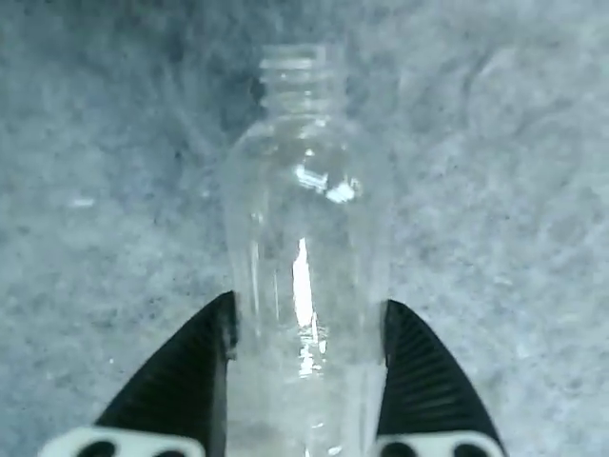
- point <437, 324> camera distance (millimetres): 141
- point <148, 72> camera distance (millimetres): 112
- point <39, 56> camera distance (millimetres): 112
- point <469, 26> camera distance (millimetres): 104
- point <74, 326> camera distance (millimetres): 146
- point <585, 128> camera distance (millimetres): 113
